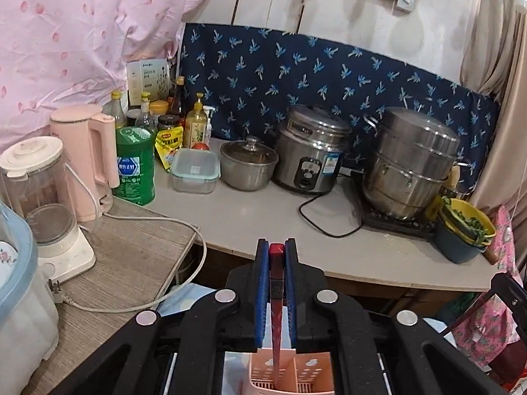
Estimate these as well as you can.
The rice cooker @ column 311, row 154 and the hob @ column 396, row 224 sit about 0.35 meters from each other.
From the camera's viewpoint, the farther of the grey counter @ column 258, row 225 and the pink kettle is the grey counter.
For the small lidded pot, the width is 0.17 meters.
